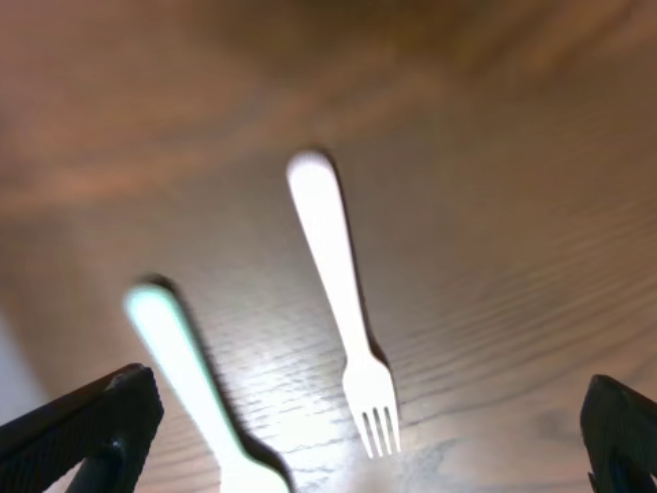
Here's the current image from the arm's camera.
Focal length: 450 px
Q: Which of the point at <627, 414> and the point at <23, 311> is at the greater distance from the camera? Answer in a sentence.
A: Of the pair the point at <627, 414> and the point at <23, 311>, the one farther out is the point at <23, 311>.
Q: please estimate depth for the point at <549, 411>
Measure in mm. Answer in a sentence.
A: Relative to the camera, the point at <549, 411> sits at a depth of 241 millimeters.
Q: Please estimate how far the point at <23, 311> lies from the point at <609, 88>. Measure in mm. Answer in a sentence.
A: The distance from the point at <23, 311> to the point at <609, 88> is 311 millimeters.
Q: how far is the point at <45, 222> from the point at <474, 85> in real life
Measure in mm. Answer in a sentence.
A: From the point at <474, 85> to the point at <45, 222> it is 216 millimeters.
Q: How far does the point at <459, 306> lie from the point of view of this shot (mm)? Answer in a sentence.
A: The point at <459, 306> has a depth from the camera of 229 millimeters.
Q: How far away from the viewer does the point at <45, 222> sit (mm)? Answer in a sentence.
A: The point at <45, 222> appears at a camera distance of 225 millimeters.
Q: Distance between the point at <627, 414> and the point at <459, 306> please
Measure in mm. Answer in a sentence.
A: The Euclidean distance from the point at <627, 414> to the point at <459, 306> measures 155 millimeters.
